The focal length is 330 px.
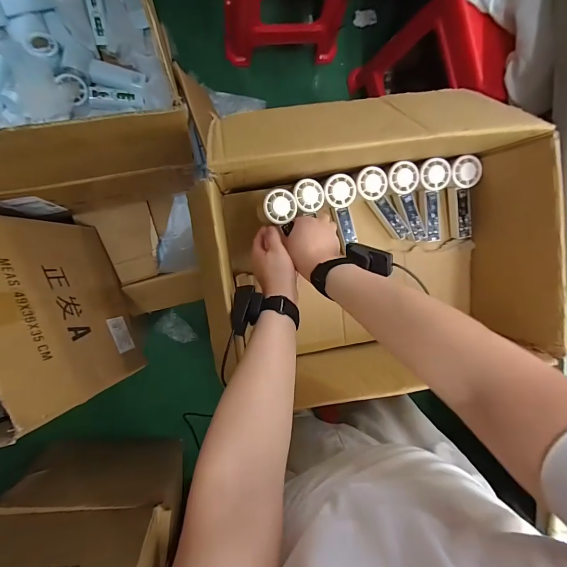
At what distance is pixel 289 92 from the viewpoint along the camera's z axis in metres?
1.306

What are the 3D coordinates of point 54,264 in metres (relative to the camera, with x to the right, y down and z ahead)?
(-0.454, -0.038, 0.643)

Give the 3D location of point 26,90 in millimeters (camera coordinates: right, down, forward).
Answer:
(-477, -359, 587)

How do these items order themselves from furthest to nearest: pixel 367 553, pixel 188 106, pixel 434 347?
pixel 188 106
pixel 434 347
pixel 367 553

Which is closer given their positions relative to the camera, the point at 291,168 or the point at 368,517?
the point at 368,517

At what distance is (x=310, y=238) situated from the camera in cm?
48.1

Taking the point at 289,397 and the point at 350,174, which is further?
the point at 350,174

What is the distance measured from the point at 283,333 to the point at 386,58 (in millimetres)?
1064

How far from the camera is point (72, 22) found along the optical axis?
0.649m

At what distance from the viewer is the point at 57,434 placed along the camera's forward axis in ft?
3.718

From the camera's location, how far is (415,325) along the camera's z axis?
324 mm

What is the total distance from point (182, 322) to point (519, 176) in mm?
1133

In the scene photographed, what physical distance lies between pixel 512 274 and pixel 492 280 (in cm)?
4.8

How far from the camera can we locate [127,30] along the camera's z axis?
2.221ft

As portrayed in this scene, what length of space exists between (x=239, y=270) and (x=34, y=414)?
1.253ft

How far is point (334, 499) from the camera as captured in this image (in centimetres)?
30.3

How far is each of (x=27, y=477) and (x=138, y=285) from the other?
79.6 cm

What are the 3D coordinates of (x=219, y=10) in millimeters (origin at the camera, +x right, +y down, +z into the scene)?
(-257, -1088, 1266)

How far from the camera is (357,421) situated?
0.634m

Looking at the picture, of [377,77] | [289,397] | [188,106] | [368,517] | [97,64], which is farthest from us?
[377,77]

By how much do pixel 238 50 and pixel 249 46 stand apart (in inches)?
1.92

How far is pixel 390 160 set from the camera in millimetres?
575

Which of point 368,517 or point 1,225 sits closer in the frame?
point 368,517
